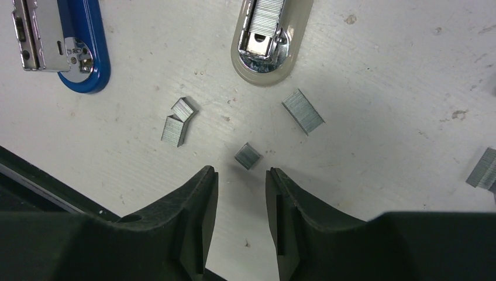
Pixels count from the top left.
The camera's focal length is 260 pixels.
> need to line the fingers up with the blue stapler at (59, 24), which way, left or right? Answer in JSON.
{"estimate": "left"}
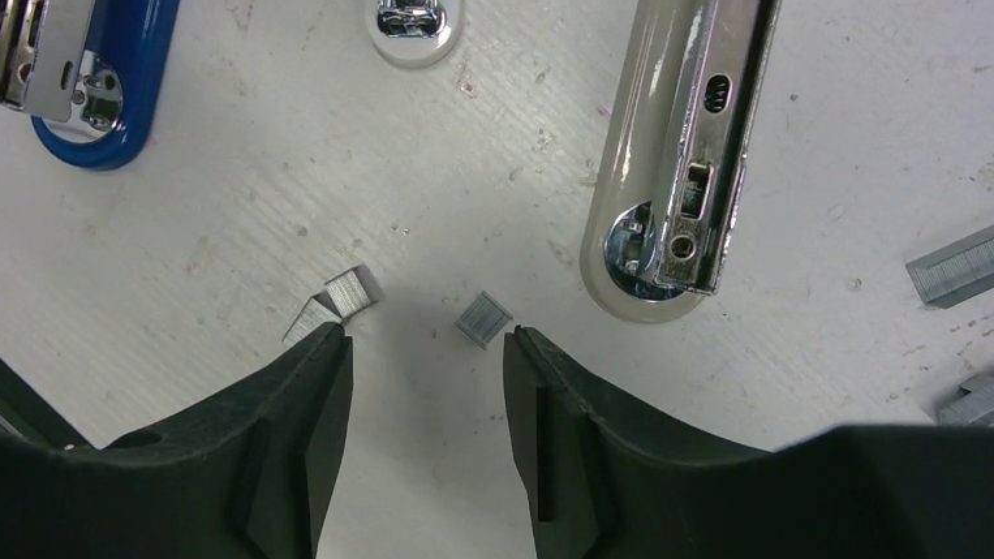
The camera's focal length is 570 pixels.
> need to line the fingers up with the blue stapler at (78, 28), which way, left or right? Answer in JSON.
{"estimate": "left"}
